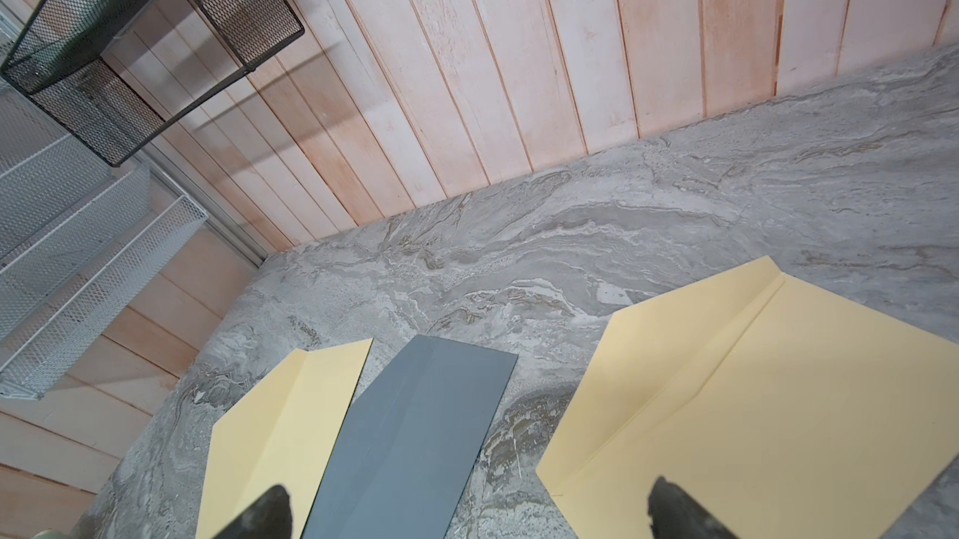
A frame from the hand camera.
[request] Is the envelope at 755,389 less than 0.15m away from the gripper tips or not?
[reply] No
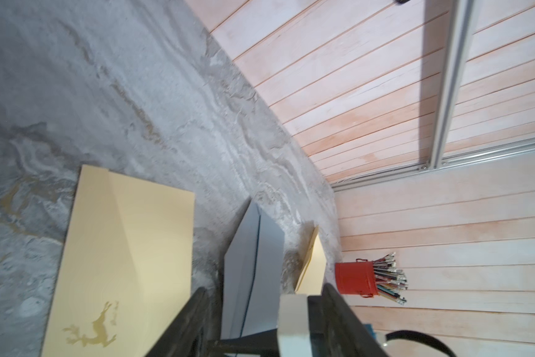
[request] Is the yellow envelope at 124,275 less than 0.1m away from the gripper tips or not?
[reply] No
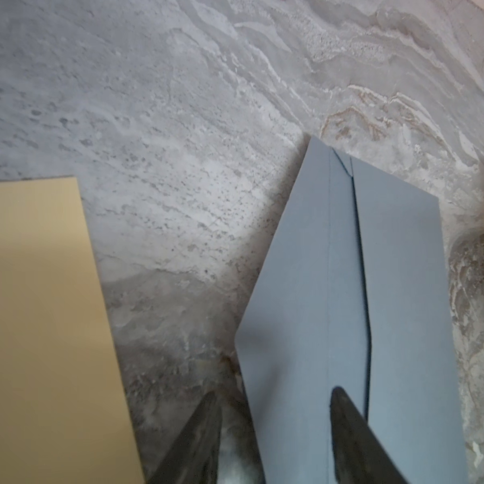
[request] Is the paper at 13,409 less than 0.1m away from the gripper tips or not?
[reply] Yes
